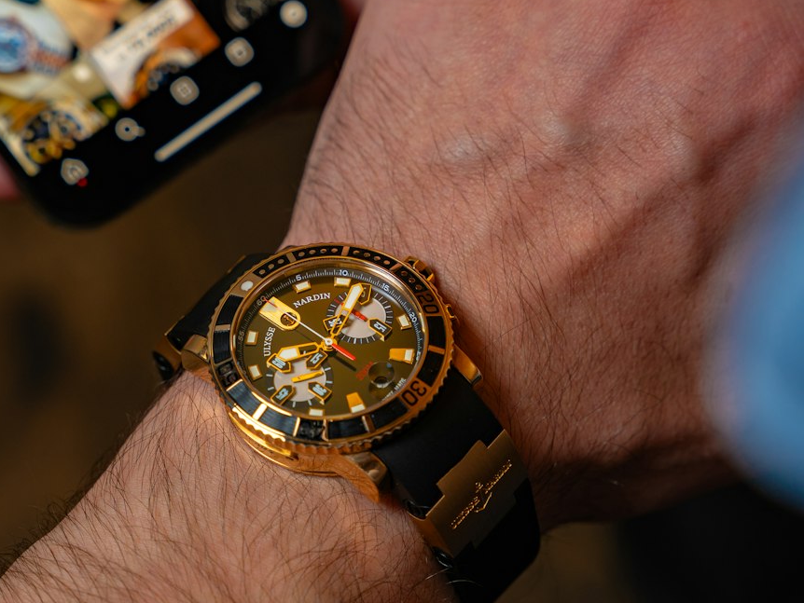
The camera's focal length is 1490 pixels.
**Any idea how far the black bezel at (339, 425) is from the watch at (368, 400) in cm?**
0.9 centimeters.

**width check, the black bezel at (339, 425) vs 3 centimeters: is it wider
Reply YES or NO.**
YES.

**How wide is the watch at (368, 400), for grasping purposes in cm?**
3.8 centimeters.

**Depth to the watch at (368, 400), please. Measure in cm.**
25.3 centimeters.

**Depth estimate for the black bezel at (339, 425), please. Measure in cm.**
24.7 centimeters.

